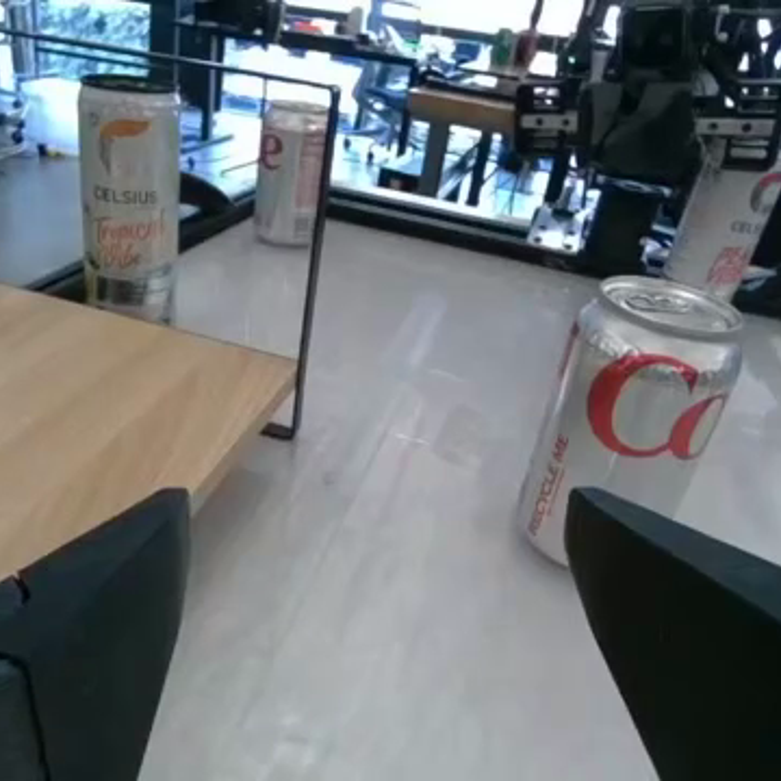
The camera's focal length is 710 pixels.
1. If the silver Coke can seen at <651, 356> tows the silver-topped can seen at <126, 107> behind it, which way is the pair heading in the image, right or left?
right
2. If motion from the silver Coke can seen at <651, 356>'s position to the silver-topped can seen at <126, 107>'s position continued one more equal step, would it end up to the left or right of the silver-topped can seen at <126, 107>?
left
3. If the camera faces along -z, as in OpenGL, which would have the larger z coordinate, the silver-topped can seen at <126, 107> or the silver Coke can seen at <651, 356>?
the silver Coke can
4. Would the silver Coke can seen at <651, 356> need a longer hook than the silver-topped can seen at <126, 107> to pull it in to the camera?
no
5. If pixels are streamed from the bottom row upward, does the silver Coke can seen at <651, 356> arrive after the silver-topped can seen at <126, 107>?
no
